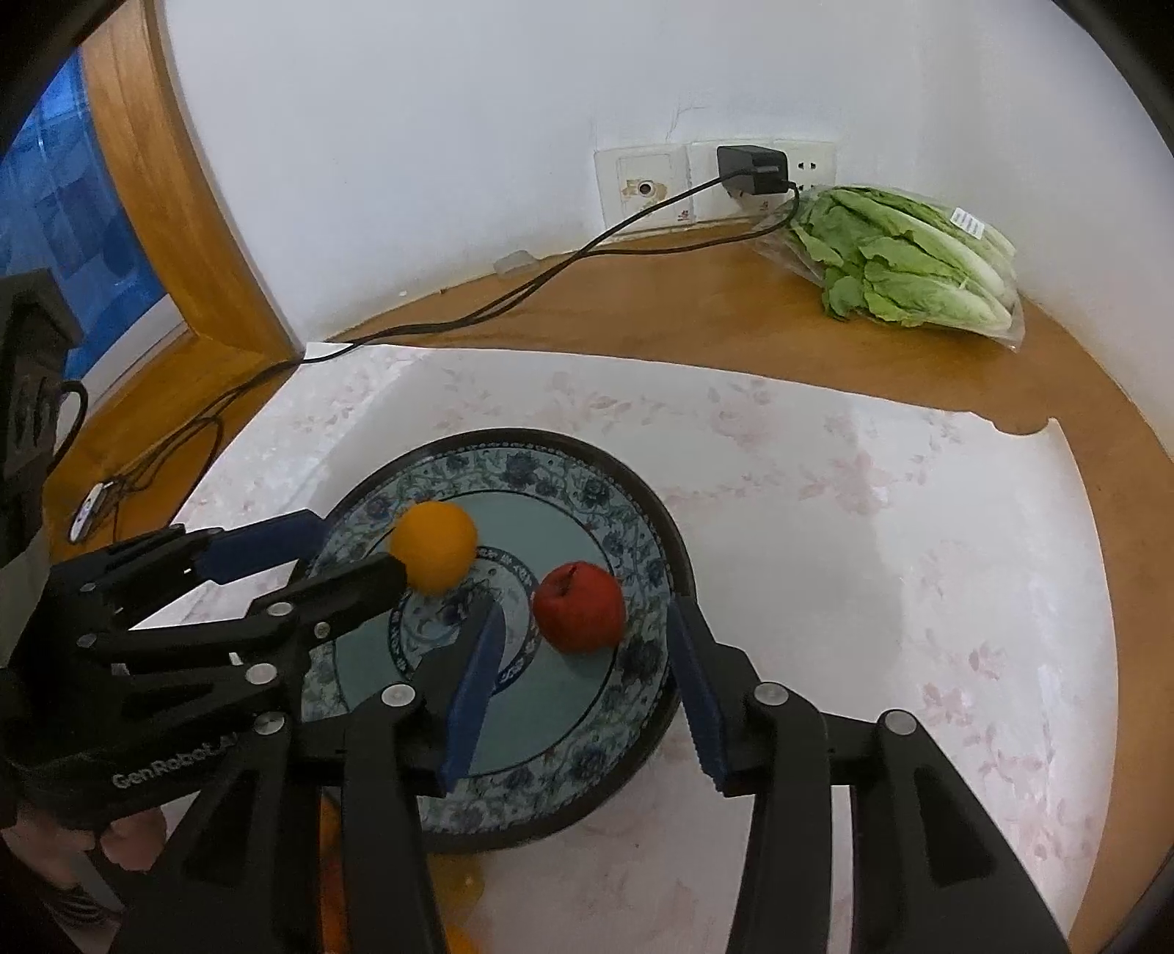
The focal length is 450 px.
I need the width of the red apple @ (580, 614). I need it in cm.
It's about 2.9 centimeters across.
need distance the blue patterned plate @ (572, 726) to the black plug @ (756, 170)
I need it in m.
I get 0.401 meters.
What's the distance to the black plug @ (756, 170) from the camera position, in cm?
It's roughly 28.4 centimeters from the lens.
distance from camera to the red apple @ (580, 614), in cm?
Approximately 13.5 centimeters.
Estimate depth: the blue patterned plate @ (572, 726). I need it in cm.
It's 13.6 centimeters away.
